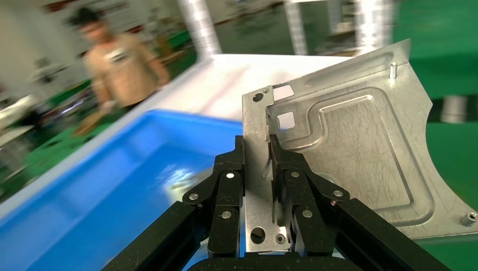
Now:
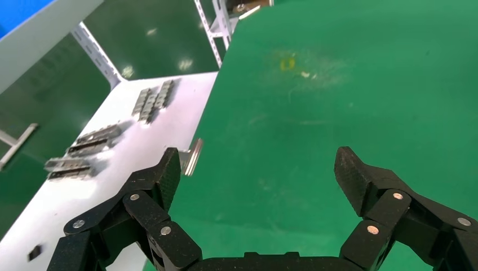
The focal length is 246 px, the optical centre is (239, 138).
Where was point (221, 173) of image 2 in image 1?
out of view
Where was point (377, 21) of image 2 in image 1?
out of view
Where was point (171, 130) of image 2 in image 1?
hidden
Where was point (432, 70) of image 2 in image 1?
out of view
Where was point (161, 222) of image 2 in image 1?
on the gripper
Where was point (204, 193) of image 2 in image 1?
out of view
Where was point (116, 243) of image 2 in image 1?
on the gripper
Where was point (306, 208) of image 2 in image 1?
out of view
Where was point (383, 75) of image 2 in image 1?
out of view
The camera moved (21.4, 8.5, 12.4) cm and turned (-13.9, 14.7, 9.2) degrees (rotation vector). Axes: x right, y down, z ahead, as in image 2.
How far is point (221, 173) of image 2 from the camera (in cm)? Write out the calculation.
In image 1: out of view, so can't triangulate
Estimated depth ≈ 38.8 cm
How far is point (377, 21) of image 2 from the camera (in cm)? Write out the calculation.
In image 1: out of view, so can't triangulate
Estimated depth ≈ 57.0 cm
